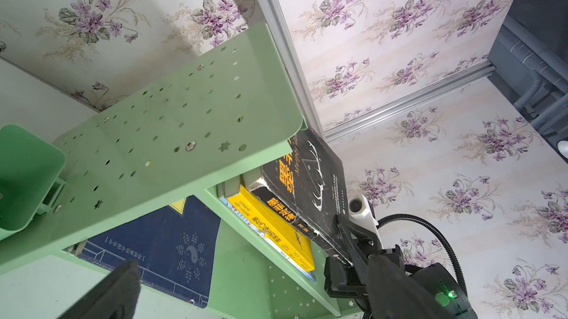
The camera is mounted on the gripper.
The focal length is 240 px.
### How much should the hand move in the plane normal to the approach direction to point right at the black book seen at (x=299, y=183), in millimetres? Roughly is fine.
48 right; 64 down

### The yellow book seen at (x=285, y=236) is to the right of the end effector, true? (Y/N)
Y

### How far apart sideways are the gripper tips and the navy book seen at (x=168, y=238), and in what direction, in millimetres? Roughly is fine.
104 left

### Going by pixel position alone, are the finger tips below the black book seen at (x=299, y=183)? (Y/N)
Y

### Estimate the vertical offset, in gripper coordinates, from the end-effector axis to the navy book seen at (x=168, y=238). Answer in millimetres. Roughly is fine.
146 down

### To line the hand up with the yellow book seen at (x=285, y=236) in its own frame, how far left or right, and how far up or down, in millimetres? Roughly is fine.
33 right; 110 down

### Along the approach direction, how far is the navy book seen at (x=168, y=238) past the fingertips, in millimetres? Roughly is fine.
145

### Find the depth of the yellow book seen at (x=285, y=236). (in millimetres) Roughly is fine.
247

